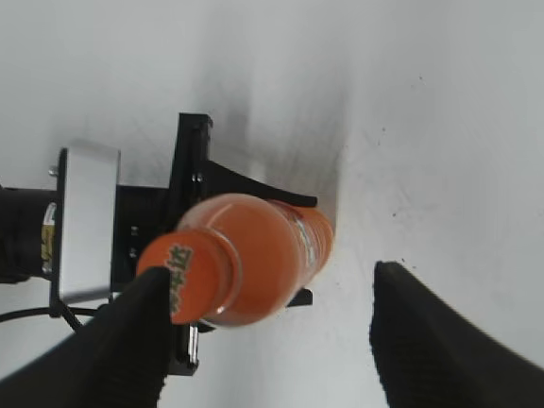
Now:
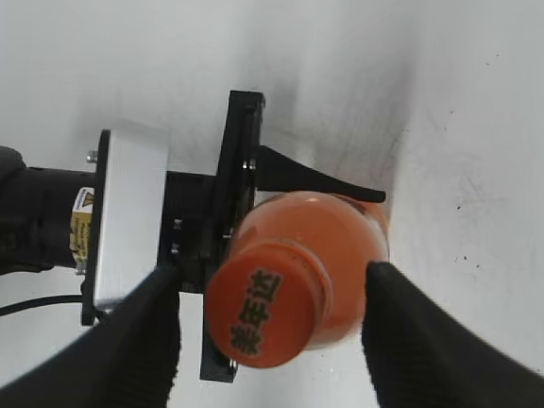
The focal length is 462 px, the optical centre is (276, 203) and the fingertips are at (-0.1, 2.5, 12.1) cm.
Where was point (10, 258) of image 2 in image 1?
out of view
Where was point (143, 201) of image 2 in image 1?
[98, 206]
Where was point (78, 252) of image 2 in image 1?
[49, 261]
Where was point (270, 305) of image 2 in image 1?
[184, 273]
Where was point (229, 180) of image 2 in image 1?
[180, 192]
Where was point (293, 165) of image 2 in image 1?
[234, 176]
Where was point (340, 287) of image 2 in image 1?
[252, 267]
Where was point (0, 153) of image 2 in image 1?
out of view
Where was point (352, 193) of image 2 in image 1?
[288, 199]
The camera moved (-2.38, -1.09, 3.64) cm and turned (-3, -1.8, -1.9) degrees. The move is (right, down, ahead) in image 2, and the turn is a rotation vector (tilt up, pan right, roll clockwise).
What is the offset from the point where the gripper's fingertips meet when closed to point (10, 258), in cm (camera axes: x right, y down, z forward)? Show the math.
In image 1: out of view, so can't triangulate
Depth ≈ 25.7 cm
Right of the camera ≈ -14.6 cm
Down from the camera ≈ 3.0 cm
Offset = (right, down, depth) - fingertips = (-14.6, 3.0, 25.7) - (-0.1, 2.5, 12.1) = (-14.5, 0.5, 13.6) cm
Between the fingers? no
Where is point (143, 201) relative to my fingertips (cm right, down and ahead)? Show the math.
In image 1: (98, 206)
Lens distortion: small
Corrected for the turn = (98, 206) rotated by (3, 1.8, 1.9) degrees = (115, 176)
Shift in x = 115 - 143 = -28 px
Pixels from centre = 115 - 276 = -161 px
Depth = (focal length · move right - pixels from centre · move ahead) / shift = (462 · (-2.38) - (-161) · 3.64) / (-28) = (-1099.56 - (-586.04)) / (-28) = -513.52 / (-28) = 18.3 cm
Right of the camera = (x - centre x) · depth / focal length = (143 - 276) · 18.3 / 462 = -5.3 cm
Down from the camera = (y - centre y) · depth / focal length = (201 - 203) · 18.3 / 462 = -0.1 cm
Offset = (right, down, depth) - fingertips = (-5.3, -0.1, 18.3) - (-0.1, 2.5, 12.1) = (-5.2, -2.6, 6.2) cm
Between the fingers? no
